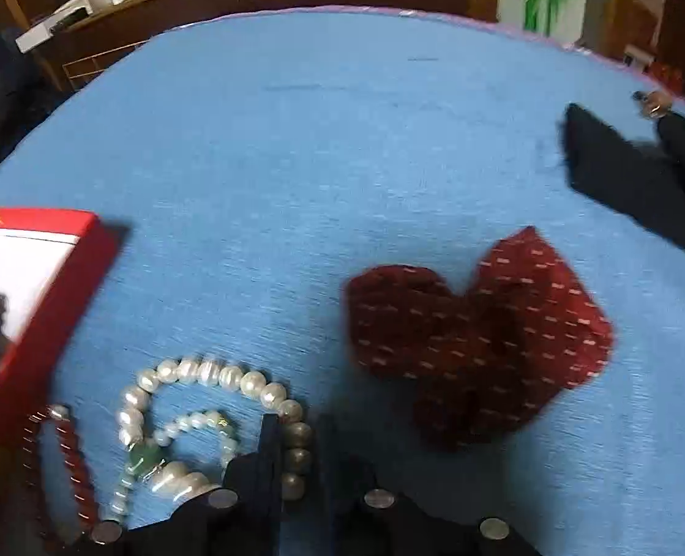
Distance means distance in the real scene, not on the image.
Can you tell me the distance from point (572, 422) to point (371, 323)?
0.09m

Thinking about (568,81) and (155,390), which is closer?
(155,390)

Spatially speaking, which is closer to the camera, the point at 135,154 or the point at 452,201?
the point at 452,201

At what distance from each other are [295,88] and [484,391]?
264mm

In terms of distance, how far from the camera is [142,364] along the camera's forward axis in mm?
139

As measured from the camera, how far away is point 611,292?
5.95 inches

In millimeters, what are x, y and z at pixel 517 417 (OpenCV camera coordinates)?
(58, 42, 106)

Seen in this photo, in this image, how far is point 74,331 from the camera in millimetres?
150

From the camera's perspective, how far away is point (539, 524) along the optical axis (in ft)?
0.32

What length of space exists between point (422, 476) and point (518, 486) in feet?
0.12

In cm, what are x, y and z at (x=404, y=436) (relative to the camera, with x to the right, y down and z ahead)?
(2.2, 5.3, 12.0)

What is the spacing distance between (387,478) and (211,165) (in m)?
0.20

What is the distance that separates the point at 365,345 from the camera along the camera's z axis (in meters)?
0.12

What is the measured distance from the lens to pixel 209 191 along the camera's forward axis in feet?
0.66

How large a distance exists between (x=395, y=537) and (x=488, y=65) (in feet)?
1.25

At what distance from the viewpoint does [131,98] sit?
316mm

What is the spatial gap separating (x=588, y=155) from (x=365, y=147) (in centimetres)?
13.9

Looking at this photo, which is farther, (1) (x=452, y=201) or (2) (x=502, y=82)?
(2) (x=502, y=82)

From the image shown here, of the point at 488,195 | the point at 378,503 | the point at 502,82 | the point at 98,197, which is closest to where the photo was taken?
the point at 378,503

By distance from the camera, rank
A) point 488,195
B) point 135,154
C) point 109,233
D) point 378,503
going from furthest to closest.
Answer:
1. point 135,154
2. point 488,195
3. point 109,233
4. point 378,503

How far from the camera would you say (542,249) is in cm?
13.3

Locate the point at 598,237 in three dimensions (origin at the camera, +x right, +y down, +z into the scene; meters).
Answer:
(0.142, -0.027, 0.172)

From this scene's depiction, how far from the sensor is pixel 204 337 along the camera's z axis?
0.477ft
